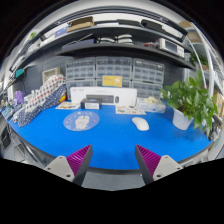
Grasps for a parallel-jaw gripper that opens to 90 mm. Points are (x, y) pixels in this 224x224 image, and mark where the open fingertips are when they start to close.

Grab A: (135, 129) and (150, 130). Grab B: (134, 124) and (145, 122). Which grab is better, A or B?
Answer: B

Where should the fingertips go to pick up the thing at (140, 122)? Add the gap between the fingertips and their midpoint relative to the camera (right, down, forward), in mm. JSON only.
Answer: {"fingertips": [[134, 126], [149, 127]], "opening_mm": 80, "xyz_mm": [155, 78, 428]}

